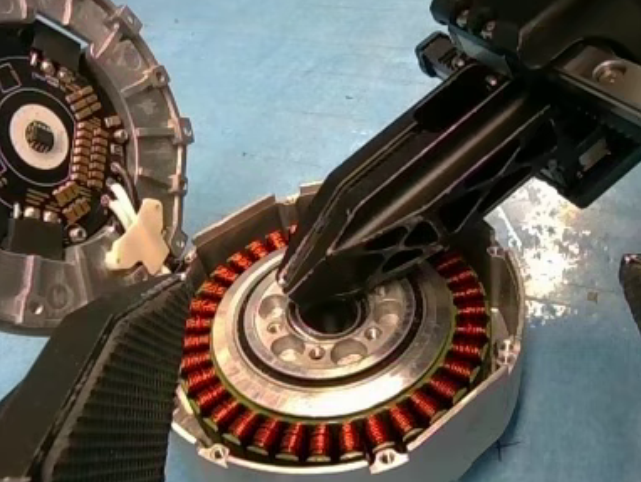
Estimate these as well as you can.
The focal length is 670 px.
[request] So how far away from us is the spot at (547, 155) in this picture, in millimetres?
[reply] 151 millimeters.
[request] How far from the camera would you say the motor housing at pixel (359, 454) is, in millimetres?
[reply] 138 millimeters.
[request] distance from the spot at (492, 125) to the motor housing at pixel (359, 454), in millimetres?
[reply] 76 millimeters.
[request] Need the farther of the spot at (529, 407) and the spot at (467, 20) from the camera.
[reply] The spot at (529, 407).
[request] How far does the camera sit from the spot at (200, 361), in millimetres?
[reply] 162 millimeters.
